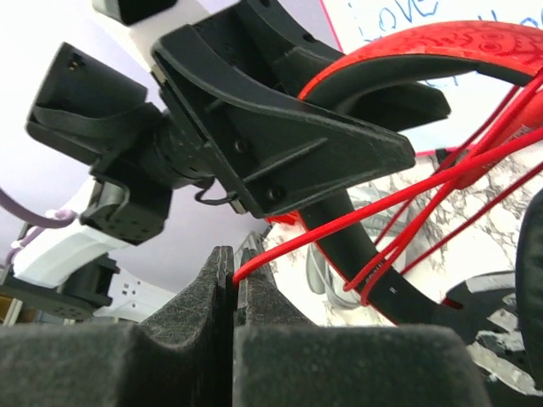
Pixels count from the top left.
(1) What depth does the camera see the spot at x=423, y=154 at? No need to be exact. Use a full sentence.
Solution: The spot at x=423, y=154 appears at a camera distance of 540 mm.
(2) Where along the depth axis is the spot at x=181, y=28, counting from the camera? No need to be exact. Use a full sentence.
Solution: The range from the camera to the spot at x=181, y=28 is 177 mm.
(3) Find the distance between the spot at x=397, y=41 and the camera. No need to be exact. Use a full sentence.
Solution: From where the picture was taken, the spot at x=397, y=41 is about 130 mm away.
(4) At what distance from the camera does the spot at x=345, y=76 appear? No need to be exact. Use a full sentence.
Solution: The spot at x=345, y=76 lies at roughly 148 mm from the camera.
(5) Find the distance between the spot at x=137, y=91 and the camera. No need to be exact. Use a full sentence.
Solution: The estimated depth of the spot at x=137, y=91 from the camera is 259 mm.
(6) Is the camera more than 300 mm away from the spot at x=66, y=194?
Solution: Yes
